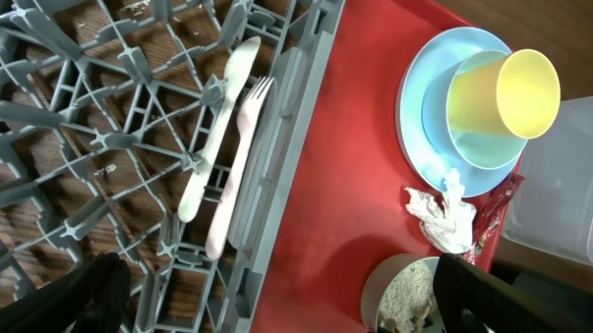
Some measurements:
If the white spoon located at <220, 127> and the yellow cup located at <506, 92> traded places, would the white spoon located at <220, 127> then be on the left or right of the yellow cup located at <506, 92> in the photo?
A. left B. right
B.
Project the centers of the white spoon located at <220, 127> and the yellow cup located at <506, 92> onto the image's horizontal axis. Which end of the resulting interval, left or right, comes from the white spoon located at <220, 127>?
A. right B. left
B.
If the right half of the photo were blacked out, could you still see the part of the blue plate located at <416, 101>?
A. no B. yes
A.
